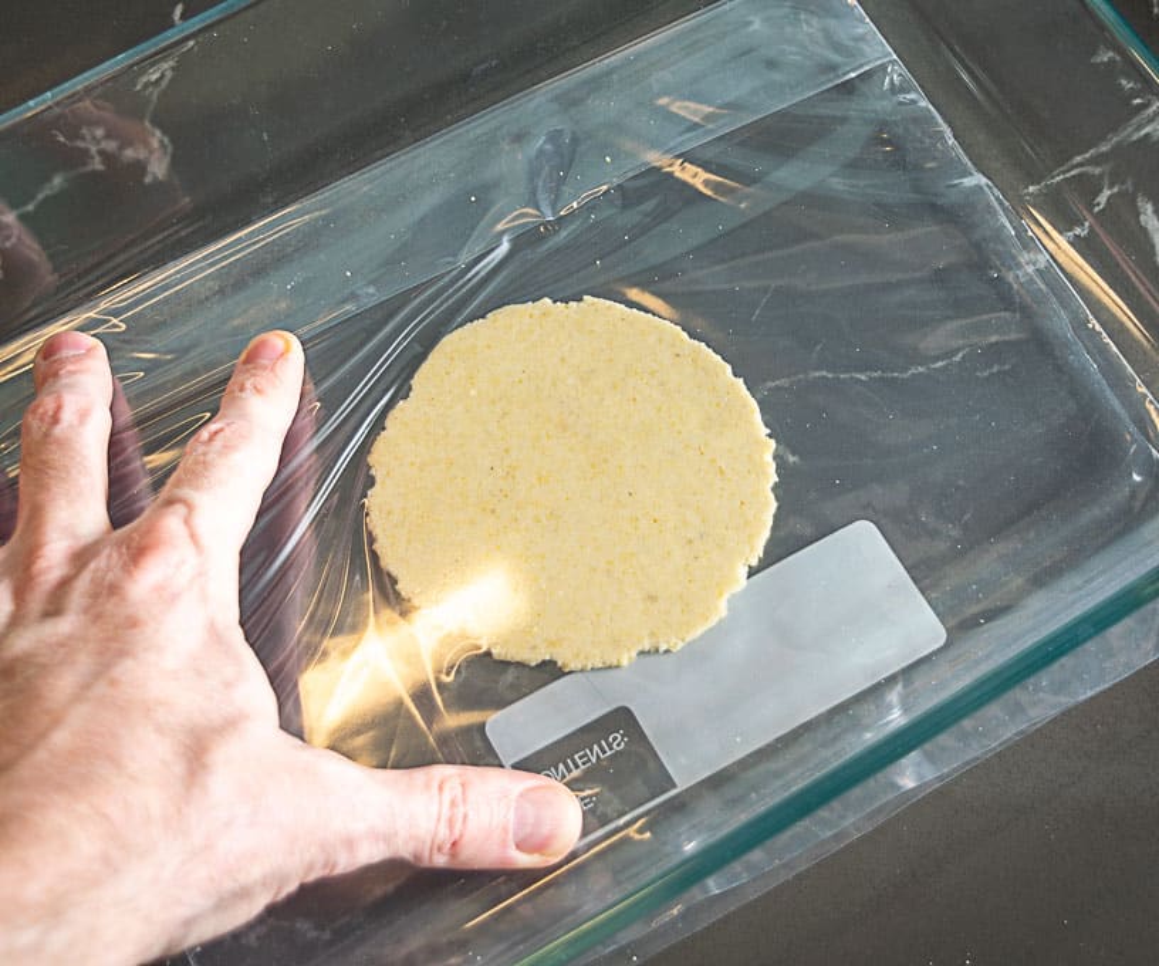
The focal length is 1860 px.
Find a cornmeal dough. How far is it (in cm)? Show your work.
Location: (571, 483)
Opposite edges: (369, 495), (773, 475)
Apparent size = sqrt((773 - 369)**2 + (495 - 475)**2) = 404 px
Physical size ~ 10.5 cm
Depth = focal length * physical size / apparent size = 1860 * 10.5 / 404 = 48.3 cm
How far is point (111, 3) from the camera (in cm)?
56.6
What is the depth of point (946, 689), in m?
0.464
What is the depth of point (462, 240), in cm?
52.5
